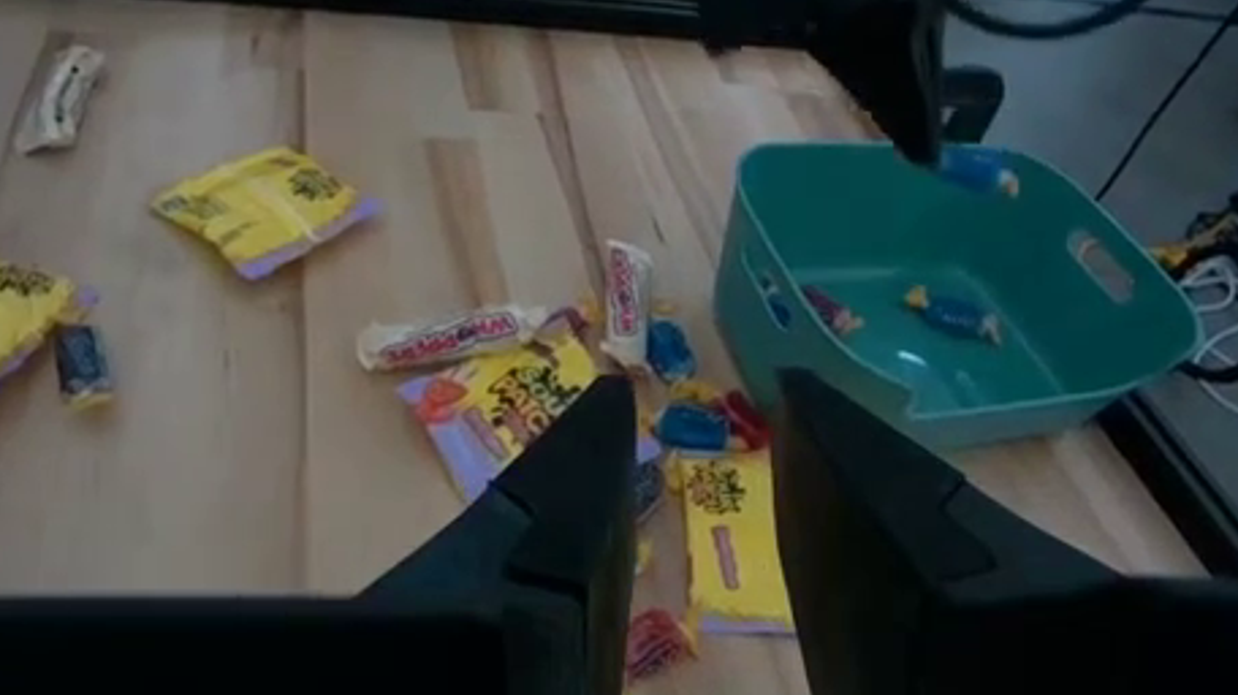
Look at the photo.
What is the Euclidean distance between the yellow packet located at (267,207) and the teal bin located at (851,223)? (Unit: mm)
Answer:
Around 295mm.
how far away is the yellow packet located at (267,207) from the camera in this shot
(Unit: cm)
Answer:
Around 40.9cm.
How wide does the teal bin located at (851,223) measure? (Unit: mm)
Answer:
Around 219mm.
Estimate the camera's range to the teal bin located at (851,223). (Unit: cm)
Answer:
Around 47.3cm.
